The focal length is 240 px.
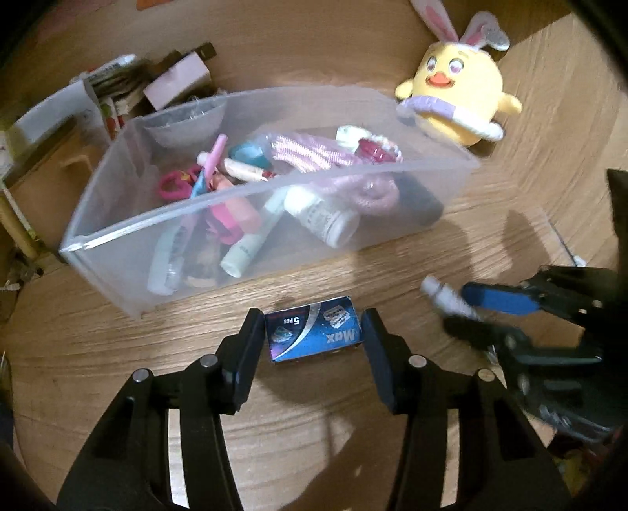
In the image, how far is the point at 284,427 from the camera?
0.101 meters

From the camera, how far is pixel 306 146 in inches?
6.86

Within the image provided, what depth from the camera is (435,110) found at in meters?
0.247

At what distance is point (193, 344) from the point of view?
0.409 feet

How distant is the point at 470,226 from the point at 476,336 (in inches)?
5.28

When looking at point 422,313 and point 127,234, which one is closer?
point 127,234

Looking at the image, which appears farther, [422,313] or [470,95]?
[470,95]

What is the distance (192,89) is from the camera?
199 millimetres

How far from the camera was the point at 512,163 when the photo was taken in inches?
11.02

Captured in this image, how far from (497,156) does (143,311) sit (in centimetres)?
51.5

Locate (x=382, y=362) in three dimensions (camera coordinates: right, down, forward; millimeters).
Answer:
(26, 41, 82)

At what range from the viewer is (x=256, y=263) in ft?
0.464

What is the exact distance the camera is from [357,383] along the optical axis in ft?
0.390

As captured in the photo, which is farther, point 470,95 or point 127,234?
point 470,95

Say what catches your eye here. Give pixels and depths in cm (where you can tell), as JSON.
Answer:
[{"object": "small blue box marked Max", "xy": [312, 334], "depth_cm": 11.6}, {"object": "clear plastic bin", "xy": [130, 232]}]

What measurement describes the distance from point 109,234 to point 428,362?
135 millimetres

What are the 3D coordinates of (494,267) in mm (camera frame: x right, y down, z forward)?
(165, 12, 174)

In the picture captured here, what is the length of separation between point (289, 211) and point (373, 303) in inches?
3.16
